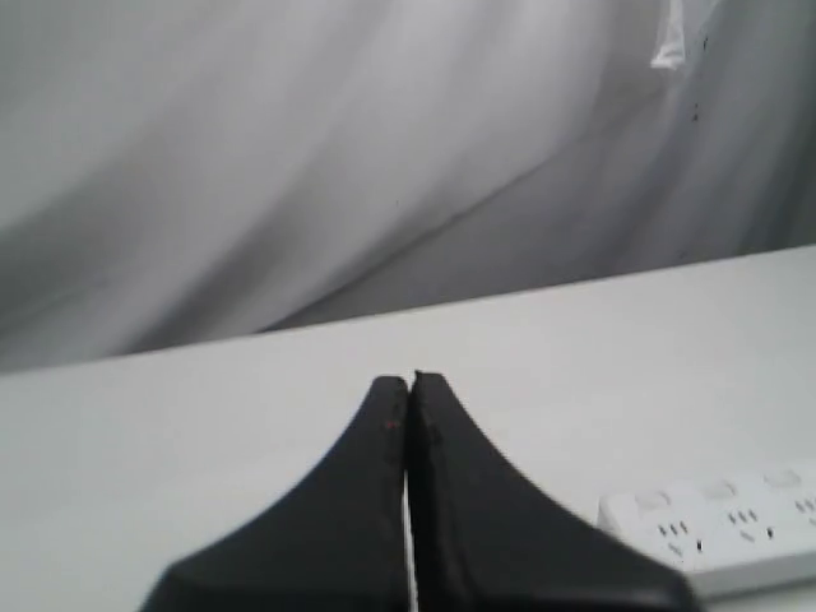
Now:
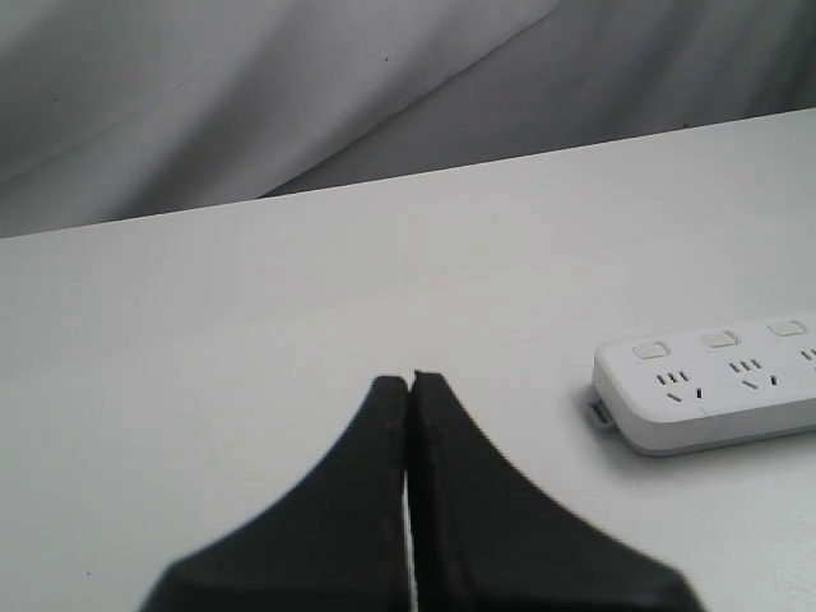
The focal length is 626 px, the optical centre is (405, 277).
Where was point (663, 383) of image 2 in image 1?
[664, 533]
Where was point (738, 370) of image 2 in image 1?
[736, 522]
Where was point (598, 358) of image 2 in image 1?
[602, 507]
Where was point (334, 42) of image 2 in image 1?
[350, 187]
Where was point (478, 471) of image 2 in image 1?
on the gripper
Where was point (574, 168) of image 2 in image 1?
[574, 307]
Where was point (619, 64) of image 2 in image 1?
[612, 204]
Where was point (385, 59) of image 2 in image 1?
[396, 201]
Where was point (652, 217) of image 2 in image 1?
[649, 357]
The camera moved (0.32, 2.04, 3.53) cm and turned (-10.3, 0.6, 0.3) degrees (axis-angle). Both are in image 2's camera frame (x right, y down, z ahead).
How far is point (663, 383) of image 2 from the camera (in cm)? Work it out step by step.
Match in image 1: (664, 533)
Lens distortion: small
With the camera's turn undone = (664, 533) rotated by (10.3, -0.6, -0.3) degrees = (644, 407)
Parallax in y = 407 - 383 = 24 px
Pixels from centre = 407 - 277 = 130 px
Depth = (focal length * move down - pixels from centre * move ahead) / parallax = (626 * 2.04 - 130 * 3.53) / 24 = (1277.04 - 458.9) / 24 = 818.14 / 24 = 34.1 cm
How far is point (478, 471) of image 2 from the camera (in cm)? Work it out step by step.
Match in image 1: it moves with the camera, so can't triangulate
Depth ≈ 8.1 cm
